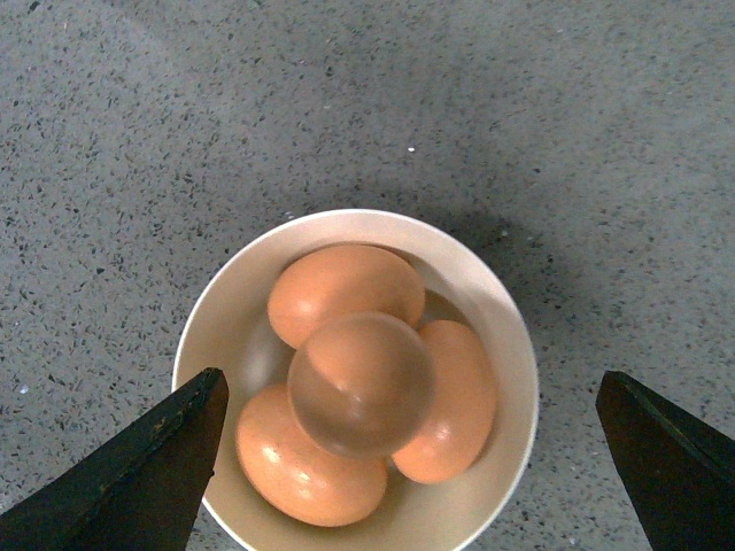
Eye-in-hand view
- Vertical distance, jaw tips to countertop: 9.4 cm
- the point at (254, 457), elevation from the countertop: 3.8 cm
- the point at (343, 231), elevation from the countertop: 4.1 cm
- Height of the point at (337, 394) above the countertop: 8.0 cm
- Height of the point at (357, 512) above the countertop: 3.6 cm
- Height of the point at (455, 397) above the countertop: 4.2 cm
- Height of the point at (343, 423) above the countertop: 7.8 cm
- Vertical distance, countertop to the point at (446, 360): 4.0 cm
